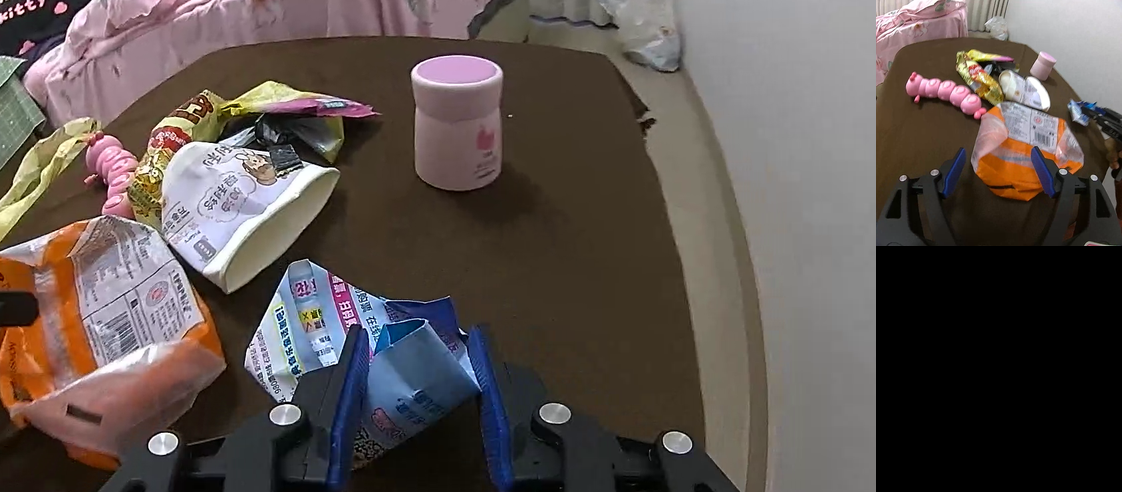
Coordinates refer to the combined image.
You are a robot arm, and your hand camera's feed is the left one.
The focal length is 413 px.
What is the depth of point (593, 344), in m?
0.156
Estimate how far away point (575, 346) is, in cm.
15.6
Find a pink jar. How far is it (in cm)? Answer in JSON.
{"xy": [456, 127], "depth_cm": 20.8}
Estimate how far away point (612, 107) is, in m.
0.306
